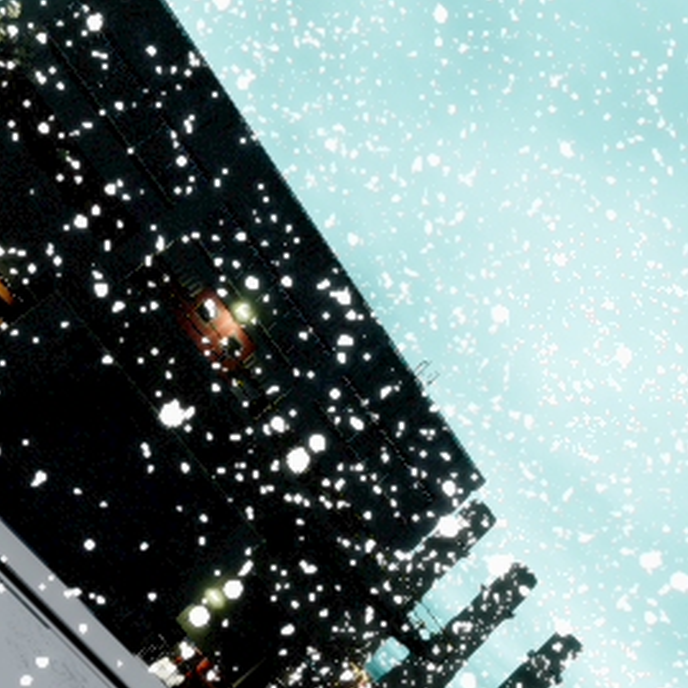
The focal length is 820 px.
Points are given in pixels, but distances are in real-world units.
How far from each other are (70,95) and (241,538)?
16641 mm

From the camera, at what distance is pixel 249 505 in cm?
3204

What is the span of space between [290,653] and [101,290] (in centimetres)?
2734

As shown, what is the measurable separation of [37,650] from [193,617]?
11.0 m

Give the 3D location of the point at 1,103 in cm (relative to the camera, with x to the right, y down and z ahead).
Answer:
(-1144, -771, 2898)

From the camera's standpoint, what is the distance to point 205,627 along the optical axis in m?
31.4

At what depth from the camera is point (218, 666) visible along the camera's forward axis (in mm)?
31586

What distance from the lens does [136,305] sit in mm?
30344

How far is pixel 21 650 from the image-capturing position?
13.6 metres

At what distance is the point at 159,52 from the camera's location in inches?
1222

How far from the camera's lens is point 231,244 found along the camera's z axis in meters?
32.1

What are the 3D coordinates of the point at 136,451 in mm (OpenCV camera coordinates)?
(-5851, 3152, 22882)

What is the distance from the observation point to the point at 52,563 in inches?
863

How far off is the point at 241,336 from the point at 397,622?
531 inches

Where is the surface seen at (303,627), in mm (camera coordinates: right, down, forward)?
(-1681, 11453, 31367)

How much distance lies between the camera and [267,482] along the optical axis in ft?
106

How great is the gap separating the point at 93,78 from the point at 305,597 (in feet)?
67.0

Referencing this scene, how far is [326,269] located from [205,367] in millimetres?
7495
